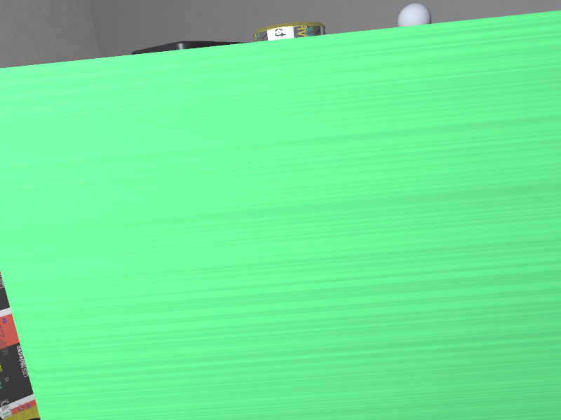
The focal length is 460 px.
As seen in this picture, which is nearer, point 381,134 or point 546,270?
point 381,134

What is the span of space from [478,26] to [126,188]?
11.03 inches

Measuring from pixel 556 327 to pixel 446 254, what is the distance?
4.49 inches

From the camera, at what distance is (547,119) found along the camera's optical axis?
331 mm

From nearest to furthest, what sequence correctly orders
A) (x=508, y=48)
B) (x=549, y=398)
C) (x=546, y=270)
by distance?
(x=508, y=48) → (x=546, y=270) → (x=549, y=398)

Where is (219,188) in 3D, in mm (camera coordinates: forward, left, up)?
(349, 47, 16)

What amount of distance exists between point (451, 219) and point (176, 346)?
247 mm

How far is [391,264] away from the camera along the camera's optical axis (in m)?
0.362

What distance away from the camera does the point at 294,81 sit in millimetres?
328

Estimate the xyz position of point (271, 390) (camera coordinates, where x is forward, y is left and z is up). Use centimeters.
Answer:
(39.4, 0.8, -15.6)

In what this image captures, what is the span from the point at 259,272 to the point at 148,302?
0.095 metres

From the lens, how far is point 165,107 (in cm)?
33.4

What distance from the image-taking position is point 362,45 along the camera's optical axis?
32.1 cm

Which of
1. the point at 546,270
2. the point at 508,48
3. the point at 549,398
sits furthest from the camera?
the point at 549,398

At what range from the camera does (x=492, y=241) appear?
35.6 centimetres

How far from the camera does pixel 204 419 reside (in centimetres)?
40.3

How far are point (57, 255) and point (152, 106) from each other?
14.4 cm

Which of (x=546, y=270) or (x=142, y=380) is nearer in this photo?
(x=546, y=270)

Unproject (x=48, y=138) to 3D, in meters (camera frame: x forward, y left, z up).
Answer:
(0.342, 0.173, 0.054)

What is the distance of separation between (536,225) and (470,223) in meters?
0.051

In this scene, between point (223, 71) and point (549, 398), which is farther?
point (549, 398)

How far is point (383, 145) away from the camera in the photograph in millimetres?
338

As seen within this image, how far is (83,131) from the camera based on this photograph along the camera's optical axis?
34.0 cm
